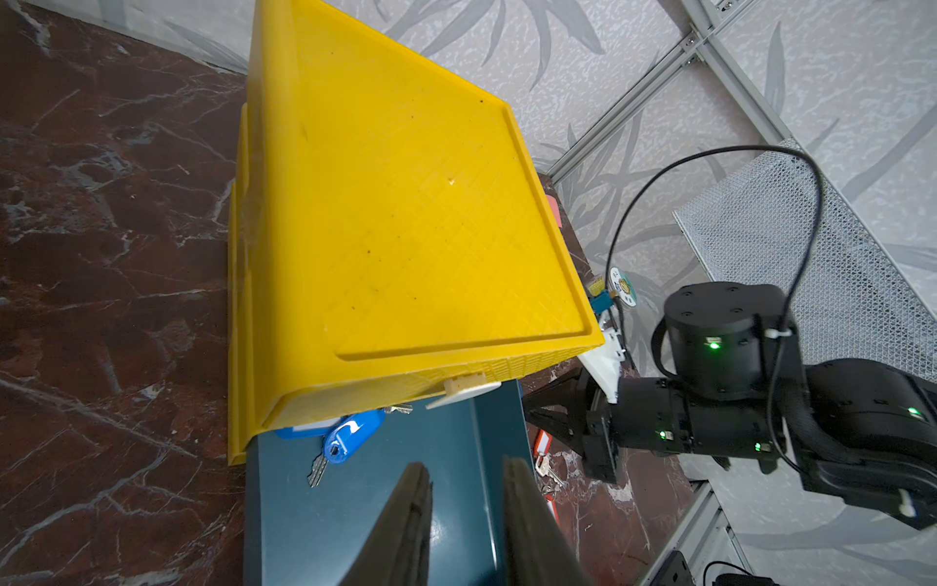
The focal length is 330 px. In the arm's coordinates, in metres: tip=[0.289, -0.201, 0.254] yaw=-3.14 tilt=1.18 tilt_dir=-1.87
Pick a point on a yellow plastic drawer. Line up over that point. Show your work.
Yellow plastic drawer: at (405, 279)
Going straight down, the gripper lands at: (311, 510)
Gap right in the image ~ -0.018 m (as if seen from straight overhead; perspective puts the point's pixel right of the landing spot)
Gap up in the image ~ 0.072 m
Image right, in the arm's axes = (cos(yaw), sin(yaw)) = (cos(-3.14), sin(-3.14)) = (-1.000, -0.002)
Image up, in the arm's axes = (-sin(yaw), cos(yaw)) = (0.002, -1.000)
Move = gap right * image right + gap up * image up = -0.018 * (-1.000, -0.002) + 0.072 * (0.002, -1.000) = (0.018, -0.072) m
Target = tip + move = (0.289, -0.201) + (0.018, -0.072) = (0.307, -0.273) m
Length of the move = sqrt(0.018**2 + (-0.072)**2) = 0.074 m
Lined up before the move (within 0.02 m)? 0.074 >= 0.02, so no
